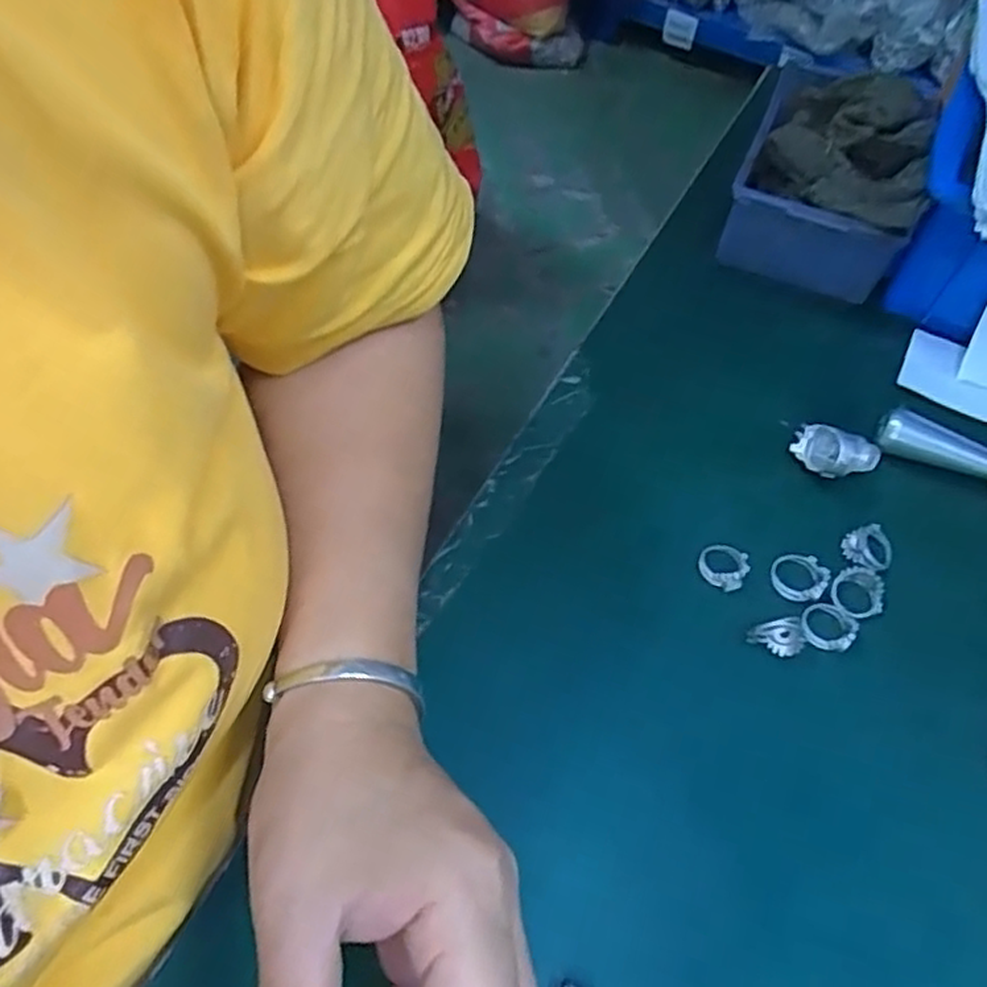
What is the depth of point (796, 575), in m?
0.335
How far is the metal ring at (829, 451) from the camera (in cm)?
36.8
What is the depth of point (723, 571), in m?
0.338
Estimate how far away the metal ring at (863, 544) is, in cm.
34.8
